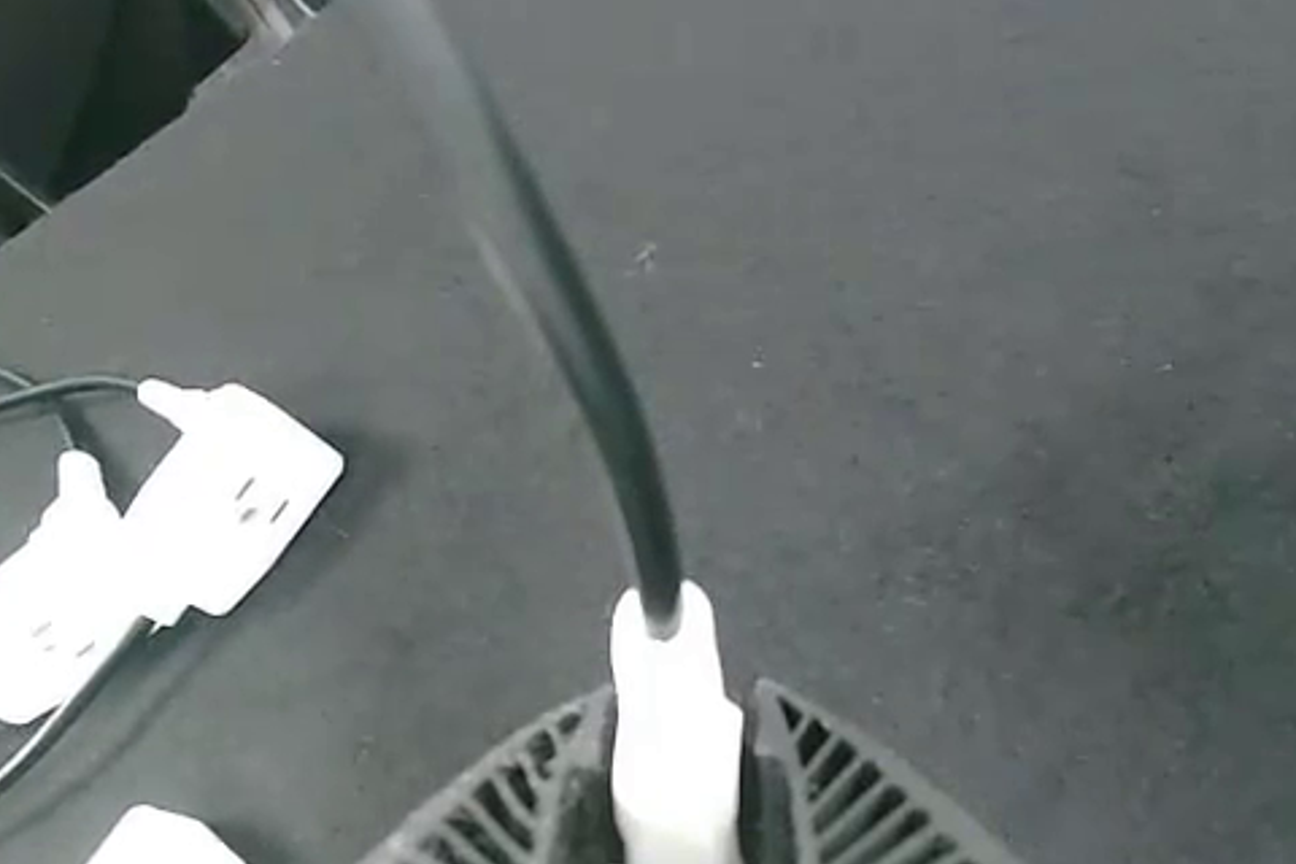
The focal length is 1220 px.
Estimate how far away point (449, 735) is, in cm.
26.0
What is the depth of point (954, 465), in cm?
24.8
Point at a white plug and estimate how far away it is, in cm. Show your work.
Pixel: (668, 770)
Edge pixels: (611, 778), (738, 778)
Size in pixels = 738 - 611 = 127 px
Physical size ≈ 1.3 cm
Depth = focal length * physical size / size in pixels = 1220 * 1.3 / 127 = 12.5 cm
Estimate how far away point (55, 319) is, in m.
0.352
